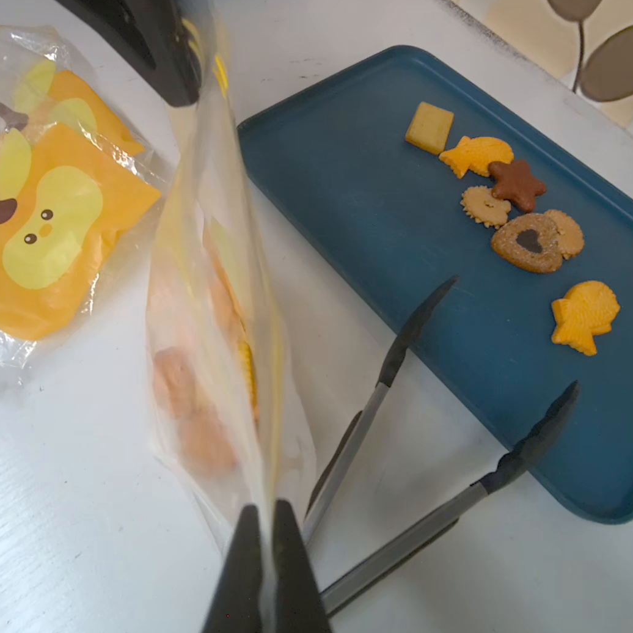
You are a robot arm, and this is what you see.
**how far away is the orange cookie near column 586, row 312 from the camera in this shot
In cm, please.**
30.5

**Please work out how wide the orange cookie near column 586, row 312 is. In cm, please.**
4.5

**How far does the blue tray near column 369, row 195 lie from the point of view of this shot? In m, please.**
0.352

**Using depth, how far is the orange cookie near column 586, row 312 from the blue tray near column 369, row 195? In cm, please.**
18.0

